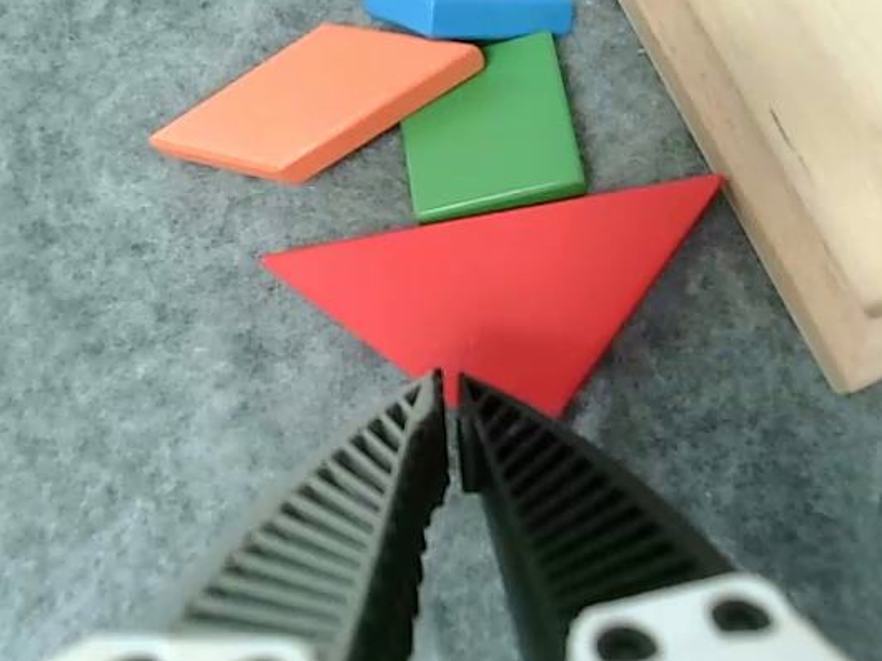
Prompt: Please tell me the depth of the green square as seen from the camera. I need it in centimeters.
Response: 16.0 centimeters from the camera.

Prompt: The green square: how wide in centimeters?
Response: Roughly 3.6 centimeters.

